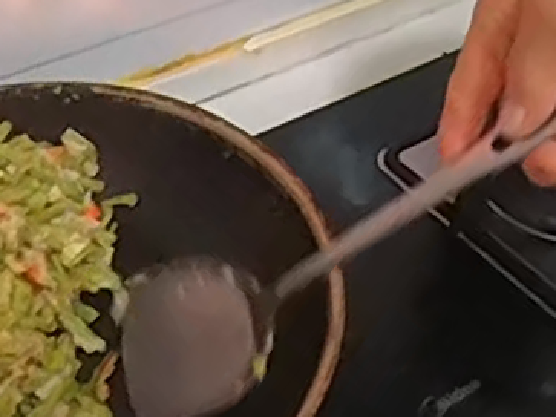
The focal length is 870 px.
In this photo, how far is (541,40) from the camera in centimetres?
32.8

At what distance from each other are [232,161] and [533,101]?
0.248m

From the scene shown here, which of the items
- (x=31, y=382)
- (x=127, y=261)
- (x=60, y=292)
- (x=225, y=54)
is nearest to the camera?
(x=31, y=382)

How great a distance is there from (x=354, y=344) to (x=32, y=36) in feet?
1.167

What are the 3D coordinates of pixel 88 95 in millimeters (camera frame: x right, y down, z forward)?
(-127, -75, 571)

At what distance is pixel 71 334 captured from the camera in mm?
527

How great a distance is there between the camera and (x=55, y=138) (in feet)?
1.915

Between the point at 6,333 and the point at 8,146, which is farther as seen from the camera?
the point at 8,146

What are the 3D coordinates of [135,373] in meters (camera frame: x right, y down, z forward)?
(-0.082, 0.094, 0.498)

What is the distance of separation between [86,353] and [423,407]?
8.89 inches

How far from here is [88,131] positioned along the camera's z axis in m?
0.584

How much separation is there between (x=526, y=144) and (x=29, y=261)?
0.307m

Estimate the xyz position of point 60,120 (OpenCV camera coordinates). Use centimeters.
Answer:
(-14.7, -6.0, 57.9)

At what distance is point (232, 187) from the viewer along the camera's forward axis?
55.6 cm

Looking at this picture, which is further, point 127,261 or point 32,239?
point 127,261

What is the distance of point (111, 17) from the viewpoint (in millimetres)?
716

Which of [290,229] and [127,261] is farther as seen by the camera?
[127,261]

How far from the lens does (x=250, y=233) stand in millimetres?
553

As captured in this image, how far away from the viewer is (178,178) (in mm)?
573

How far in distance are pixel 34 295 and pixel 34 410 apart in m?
0.073

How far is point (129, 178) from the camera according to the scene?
586mm

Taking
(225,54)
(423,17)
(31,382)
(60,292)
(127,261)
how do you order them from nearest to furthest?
(31,382)
(60,292)
(127,261)
(225,54)
(423,17)

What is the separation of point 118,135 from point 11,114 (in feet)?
0.238
